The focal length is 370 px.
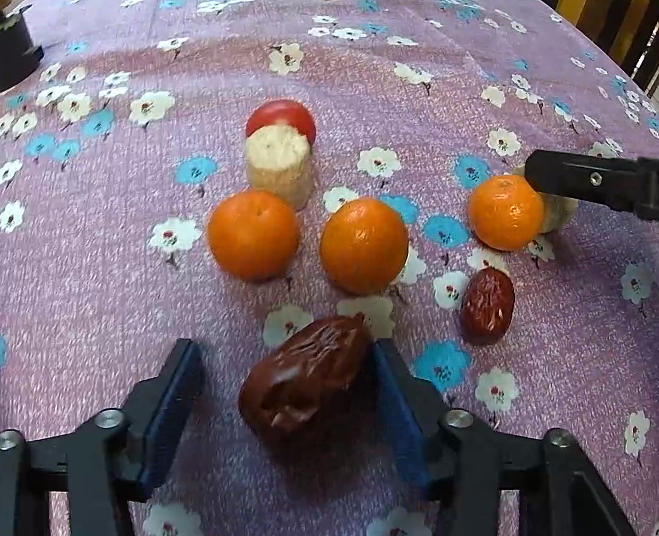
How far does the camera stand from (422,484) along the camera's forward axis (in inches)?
2.74

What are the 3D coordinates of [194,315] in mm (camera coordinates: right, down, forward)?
(-49, 18, 129)

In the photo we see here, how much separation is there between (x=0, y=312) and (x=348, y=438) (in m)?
0.153

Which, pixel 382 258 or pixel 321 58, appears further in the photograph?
pixel 321 58

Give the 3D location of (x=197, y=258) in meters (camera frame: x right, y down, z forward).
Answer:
(-0.053, -0.004, 0.141)

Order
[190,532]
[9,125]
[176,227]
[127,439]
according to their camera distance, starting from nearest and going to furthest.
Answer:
1. [127,439]
2. [190,532]
3. [176,227]
4. [9,125]

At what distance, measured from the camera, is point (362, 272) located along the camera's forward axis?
0.414 feet

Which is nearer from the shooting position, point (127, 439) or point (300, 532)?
point (127, 439)

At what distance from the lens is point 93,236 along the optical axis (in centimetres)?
13.9

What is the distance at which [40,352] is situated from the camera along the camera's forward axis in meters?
0.110

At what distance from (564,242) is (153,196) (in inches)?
8.35

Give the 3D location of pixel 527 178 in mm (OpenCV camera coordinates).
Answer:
(92, -39, 150)

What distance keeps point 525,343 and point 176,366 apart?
135 millimetres

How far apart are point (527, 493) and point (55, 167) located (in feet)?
0.794

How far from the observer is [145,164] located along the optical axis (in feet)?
0.533

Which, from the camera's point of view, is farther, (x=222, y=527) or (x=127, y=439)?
(x=222, y=527)

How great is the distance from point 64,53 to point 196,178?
0.741 feet

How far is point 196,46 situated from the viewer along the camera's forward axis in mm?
203

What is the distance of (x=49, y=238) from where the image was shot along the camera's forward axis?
135mm

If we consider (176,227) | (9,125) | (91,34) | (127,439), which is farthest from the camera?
(91,34)

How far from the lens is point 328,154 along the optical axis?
177 millimetres

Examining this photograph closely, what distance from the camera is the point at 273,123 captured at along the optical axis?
15.4 centimetres

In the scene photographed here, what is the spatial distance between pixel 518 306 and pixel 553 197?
5.4cm
